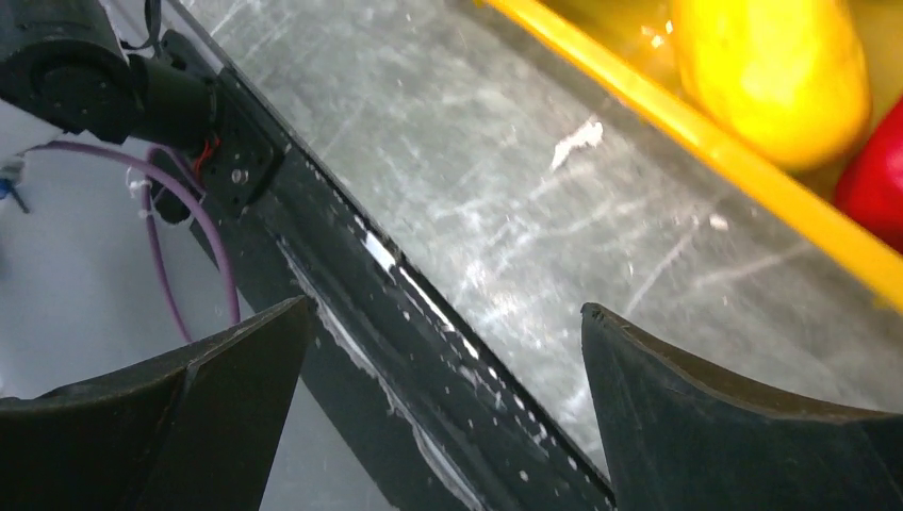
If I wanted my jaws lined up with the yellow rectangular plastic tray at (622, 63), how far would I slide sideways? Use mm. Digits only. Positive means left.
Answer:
-71
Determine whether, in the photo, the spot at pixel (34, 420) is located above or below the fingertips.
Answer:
below
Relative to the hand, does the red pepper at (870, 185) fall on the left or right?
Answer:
right
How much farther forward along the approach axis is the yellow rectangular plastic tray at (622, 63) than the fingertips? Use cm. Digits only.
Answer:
9.8
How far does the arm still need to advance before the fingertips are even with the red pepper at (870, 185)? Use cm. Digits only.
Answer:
3.5
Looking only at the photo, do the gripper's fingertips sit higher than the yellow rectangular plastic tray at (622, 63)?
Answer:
no
